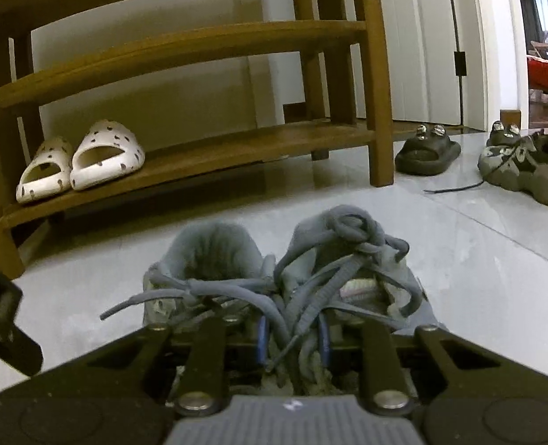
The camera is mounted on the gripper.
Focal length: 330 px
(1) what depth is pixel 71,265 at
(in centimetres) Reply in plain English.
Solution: 43.1 centimeters from the camera.
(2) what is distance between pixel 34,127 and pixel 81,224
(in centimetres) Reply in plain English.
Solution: Looks like 24.6 centimeters.
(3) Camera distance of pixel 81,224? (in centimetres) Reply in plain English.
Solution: Approximately 61.0 centimeters.
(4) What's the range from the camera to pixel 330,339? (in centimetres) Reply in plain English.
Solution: Close to 9.1 centimeters.
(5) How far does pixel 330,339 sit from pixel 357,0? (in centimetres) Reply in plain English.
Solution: Somewhere around 53.6 centimeters.
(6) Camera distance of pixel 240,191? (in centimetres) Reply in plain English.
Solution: Close to 63.6 centimeters.
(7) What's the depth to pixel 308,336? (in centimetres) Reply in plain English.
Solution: Around 11.2 centimeters.
